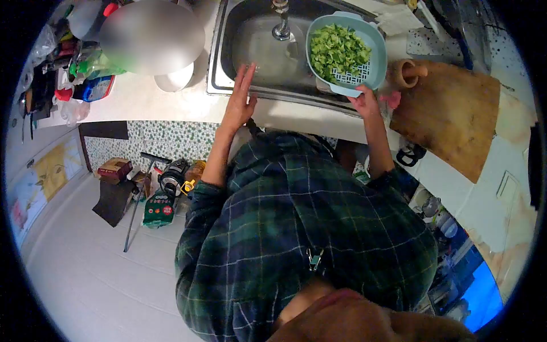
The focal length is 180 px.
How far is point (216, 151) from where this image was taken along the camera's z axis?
38.4 cm

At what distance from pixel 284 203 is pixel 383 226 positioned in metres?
0.15

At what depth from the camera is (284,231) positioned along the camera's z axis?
0.22 m

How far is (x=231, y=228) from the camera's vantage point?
240 mm

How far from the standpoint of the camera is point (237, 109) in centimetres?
37.5

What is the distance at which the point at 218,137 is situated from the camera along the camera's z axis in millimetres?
386

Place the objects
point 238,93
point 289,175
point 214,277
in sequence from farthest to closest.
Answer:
point 238,93
point 289,175
point 214,277

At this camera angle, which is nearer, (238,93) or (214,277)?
(214,277)

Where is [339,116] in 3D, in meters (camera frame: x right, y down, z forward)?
(0.233, -0.182, 0.590)

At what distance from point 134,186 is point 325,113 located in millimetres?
1603

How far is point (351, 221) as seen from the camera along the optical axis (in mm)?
211

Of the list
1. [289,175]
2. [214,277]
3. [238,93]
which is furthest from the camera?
[238,93]

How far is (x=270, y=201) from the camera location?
261mm

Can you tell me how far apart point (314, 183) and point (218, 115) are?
0.38 meters

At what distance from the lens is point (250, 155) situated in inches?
16.41

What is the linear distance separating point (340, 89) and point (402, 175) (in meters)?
1.29

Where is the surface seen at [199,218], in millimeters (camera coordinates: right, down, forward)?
(-141, 98, 300)

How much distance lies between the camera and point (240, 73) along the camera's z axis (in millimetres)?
376

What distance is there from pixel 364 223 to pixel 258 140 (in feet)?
1.05

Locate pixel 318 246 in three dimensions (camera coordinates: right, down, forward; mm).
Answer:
(51, 93, 186)

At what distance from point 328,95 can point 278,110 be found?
23.3 cm
